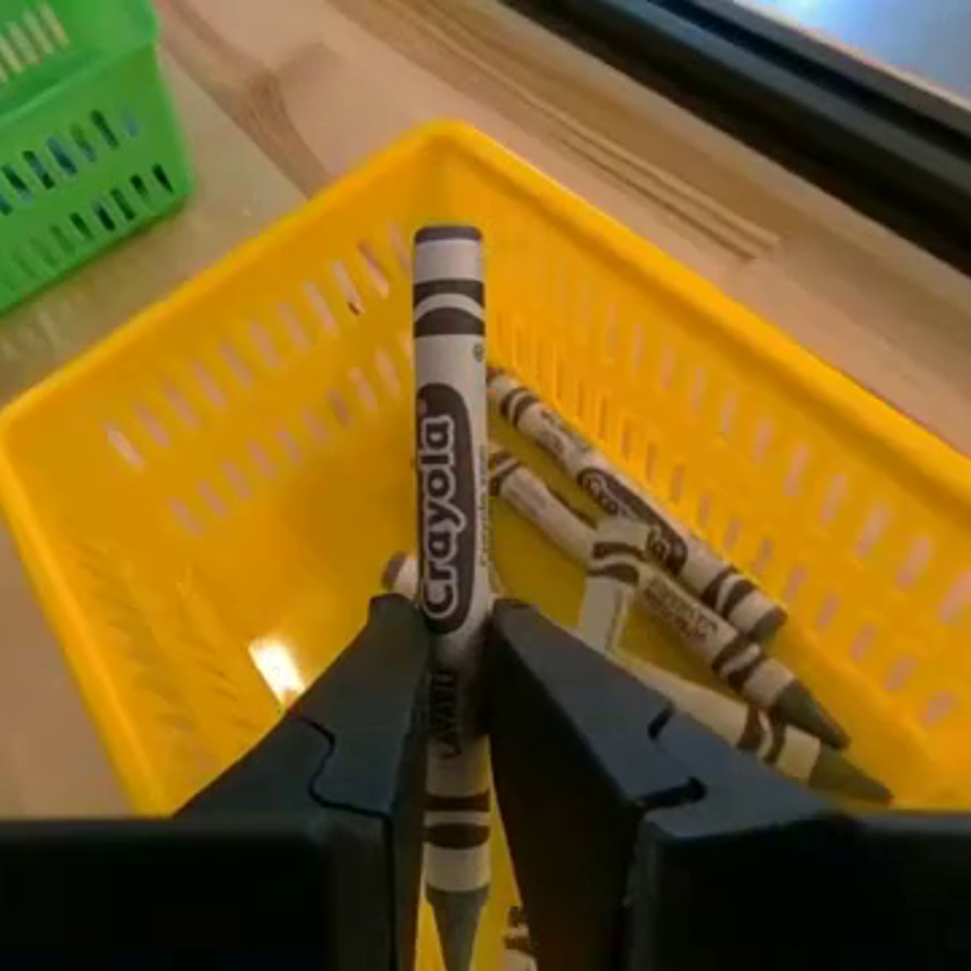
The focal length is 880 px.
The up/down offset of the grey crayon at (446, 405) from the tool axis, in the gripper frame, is 2.9 centimetres up.
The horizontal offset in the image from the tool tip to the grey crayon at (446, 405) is 0.3 centimetres to the left.
